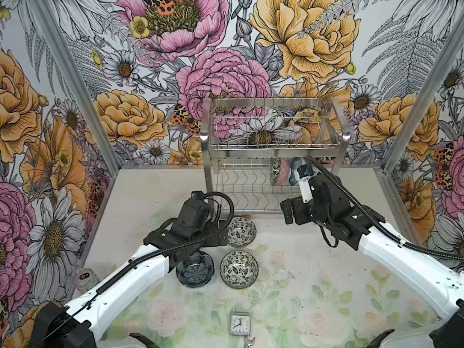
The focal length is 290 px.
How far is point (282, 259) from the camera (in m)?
0.963
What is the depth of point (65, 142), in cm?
91.2
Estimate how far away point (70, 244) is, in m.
0.937
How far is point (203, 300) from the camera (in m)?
0.869
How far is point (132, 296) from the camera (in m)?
0.497
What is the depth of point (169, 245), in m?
0.567
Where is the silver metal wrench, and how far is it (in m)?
(247, 344), 0.790 m
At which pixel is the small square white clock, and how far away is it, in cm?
(241, 321), 81.4 cm
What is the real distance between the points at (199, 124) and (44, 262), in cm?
67.5
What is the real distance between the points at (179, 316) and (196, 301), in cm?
6.5
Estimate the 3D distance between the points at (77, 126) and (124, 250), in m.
0.454
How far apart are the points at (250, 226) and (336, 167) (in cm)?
34.8
